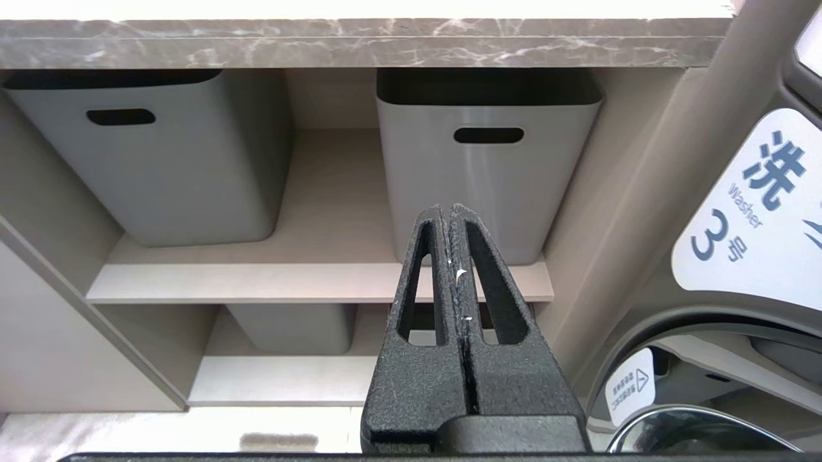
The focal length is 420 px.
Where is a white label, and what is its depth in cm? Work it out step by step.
Location: (629, 387)
Edge pixels: (618, 367), (644, 407)
Span in the image = √((644 − 618)² + (407 − 367)²) = 48 px
Real span ≈ 4.7 cm
Distance from the camera = focal length × real span ÷ span in the image = 420 × 4.7 ÷ 48 = 41.1 cm
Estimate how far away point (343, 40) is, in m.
0.300
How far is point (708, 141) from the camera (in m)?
0.354
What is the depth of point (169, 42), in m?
0.303
